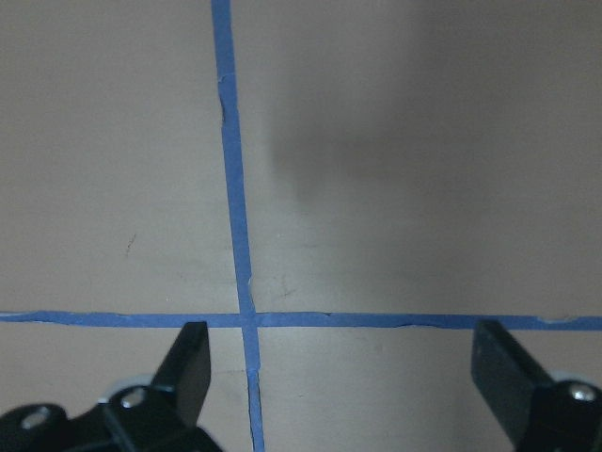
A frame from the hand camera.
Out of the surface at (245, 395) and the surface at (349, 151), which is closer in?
The surface at (349, 151).
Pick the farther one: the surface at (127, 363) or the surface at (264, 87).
The surface at (127, 363).
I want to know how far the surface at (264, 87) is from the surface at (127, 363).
0.205 m.
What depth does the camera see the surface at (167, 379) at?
0.109 m.
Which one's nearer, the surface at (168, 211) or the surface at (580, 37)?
The surface at (580, 37).
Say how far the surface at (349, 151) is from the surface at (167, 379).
0.165 m.
